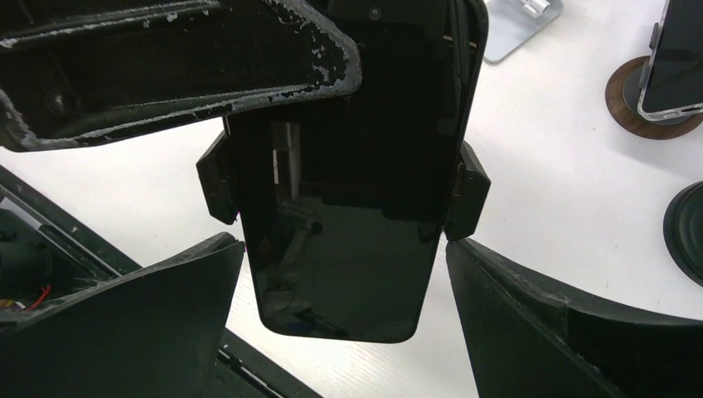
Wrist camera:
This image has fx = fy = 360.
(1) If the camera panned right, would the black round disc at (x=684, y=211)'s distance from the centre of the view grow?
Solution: no
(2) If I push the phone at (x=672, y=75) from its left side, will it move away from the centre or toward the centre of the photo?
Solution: away from the centre
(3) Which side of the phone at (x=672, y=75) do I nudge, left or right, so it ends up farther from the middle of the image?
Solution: left
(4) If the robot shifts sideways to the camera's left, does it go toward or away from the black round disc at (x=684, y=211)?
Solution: away from
